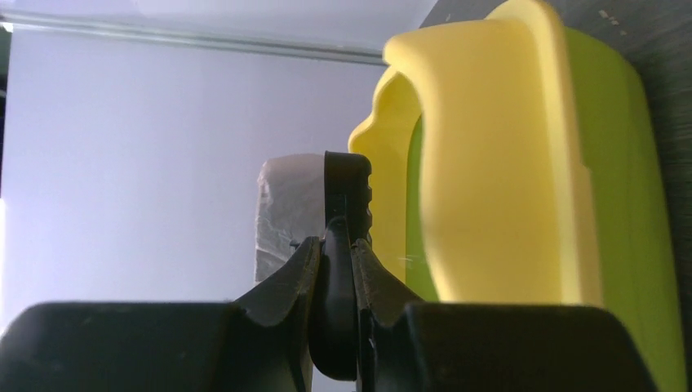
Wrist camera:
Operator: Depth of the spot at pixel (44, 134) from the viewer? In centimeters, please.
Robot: approximately 83.6 centimeters
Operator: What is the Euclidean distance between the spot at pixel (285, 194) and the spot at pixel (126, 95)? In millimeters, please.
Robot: approximately 666 millimeters
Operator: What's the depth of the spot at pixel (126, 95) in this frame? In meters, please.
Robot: approximately 0.854 meters
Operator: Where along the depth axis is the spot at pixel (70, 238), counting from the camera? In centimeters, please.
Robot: approximately 84.8 centimeters
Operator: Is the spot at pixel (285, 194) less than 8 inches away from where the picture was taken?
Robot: no
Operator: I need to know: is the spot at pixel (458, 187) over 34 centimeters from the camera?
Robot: no
